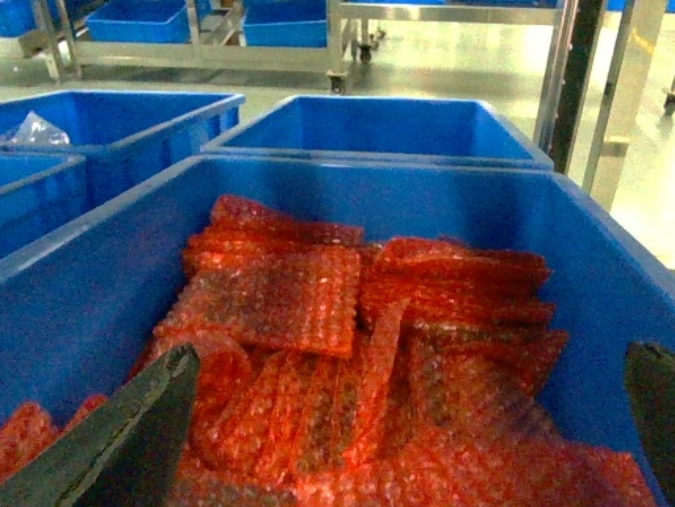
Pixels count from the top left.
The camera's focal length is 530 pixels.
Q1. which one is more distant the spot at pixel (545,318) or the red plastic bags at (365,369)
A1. The spot at pixel (545,318).

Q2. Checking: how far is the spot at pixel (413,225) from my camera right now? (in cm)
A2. 50.9 cm.

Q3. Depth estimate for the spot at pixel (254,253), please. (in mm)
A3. 446 mm.

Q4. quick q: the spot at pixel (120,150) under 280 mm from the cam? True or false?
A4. False.

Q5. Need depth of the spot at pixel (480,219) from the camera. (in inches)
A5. 19.6 in.

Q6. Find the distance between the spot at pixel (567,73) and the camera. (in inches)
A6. 27.3 in.

